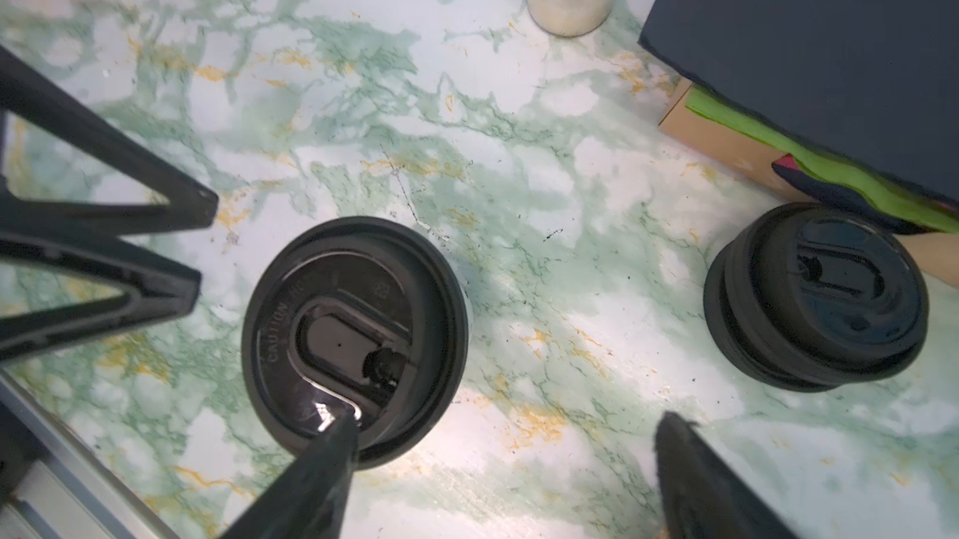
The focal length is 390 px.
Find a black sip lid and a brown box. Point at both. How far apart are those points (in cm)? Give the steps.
Black sip lid: pixel (355, 337), depth ≈ 13.8 cm
Brown box: pixel (750, 158), depth ≈ 23.6 cm
Difference across the image ≈ 21.3 cm
Depth difference = 23.6 - 13.8 = 9.8 cm
Straight-line distance = √(difference across the image² + depth difference²) = √(21.3² + 9.8²) = 23.4 cm
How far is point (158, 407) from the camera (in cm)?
26.2
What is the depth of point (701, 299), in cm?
24.8
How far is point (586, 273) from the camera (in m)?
0.26
